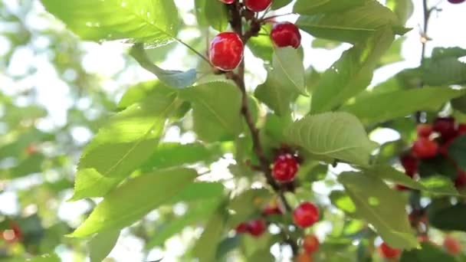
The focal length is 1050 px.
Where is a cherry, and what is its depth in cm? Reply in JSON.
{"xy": [226, 50], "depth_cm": 54.0}
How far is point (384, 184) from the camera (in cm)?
59.8
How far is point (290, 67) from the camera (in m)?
0.520
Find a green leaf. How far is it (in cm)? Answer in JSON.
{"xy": [135, 201], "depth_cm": 57.6}
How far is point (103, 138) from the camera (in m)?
0.533
